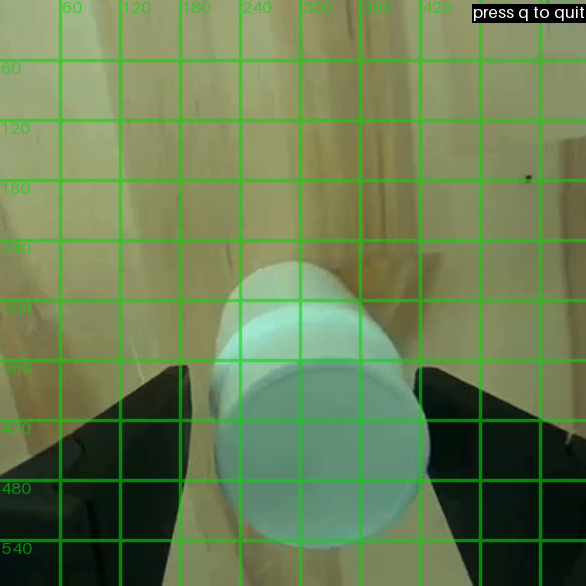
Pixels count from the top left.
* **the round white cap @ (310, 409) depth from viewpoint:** 9.3 cm
